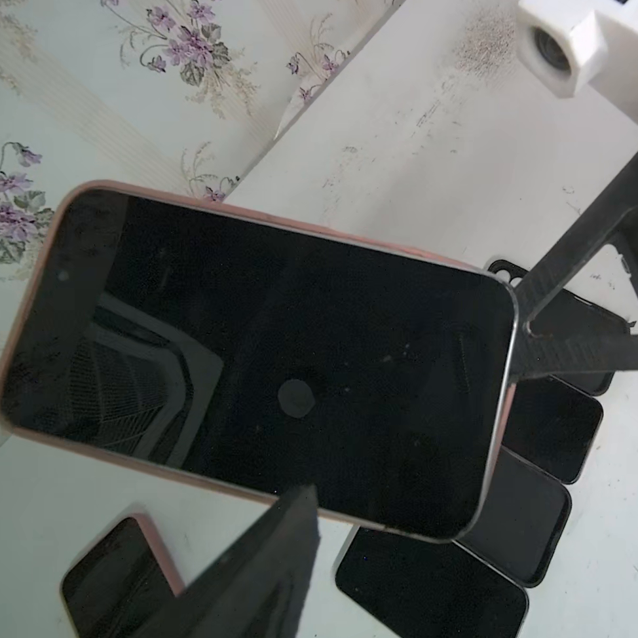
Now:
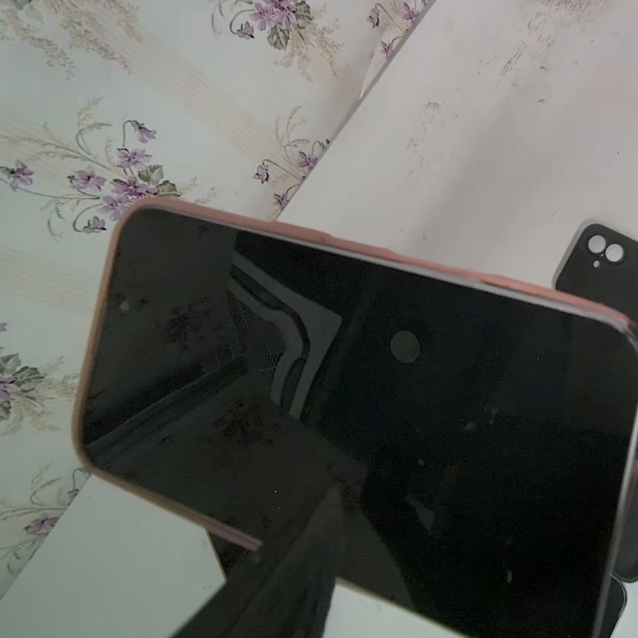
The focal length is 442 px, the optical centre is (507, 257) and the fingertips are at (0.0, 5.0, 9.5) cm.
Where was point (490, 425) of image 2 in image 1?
[404, 356]
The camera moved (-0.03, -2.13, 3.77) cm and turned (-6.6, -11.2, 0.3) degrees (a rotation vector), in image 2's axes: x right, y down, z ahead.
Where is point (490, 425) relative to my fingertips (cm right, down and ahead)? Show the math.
Same point in image 1: (404, 356)
Lens distortion: small
With the camera's turn undone = (404, 356) rotated by (6.6, 11.2, -0.3) degrees = (494, 302)
Parallax in y = 302 - 425 = -123 px
Pixels from centre = 302 - 257 = 45 px
Depth = (focal length · move down - pixels from centre · move ahead) / parallax = (442 · (-2.13) - 45 · 3.77) / (-123) = (-941.46 - 169.65) / (-123) = -1111.11 / (-123) = 9.0 cm
Right of the camera ≈ -0.3 cm
Down from the camera ≈ 3.2 cm
From the fingertips = (right, down, depth) - fingertips = (-0.3, 3.2, 9.0) - (0.0, 5.0, 9.5) = (-0.3, -1.8, -0.5) cm
Would the fingertips close on that exact spot? no
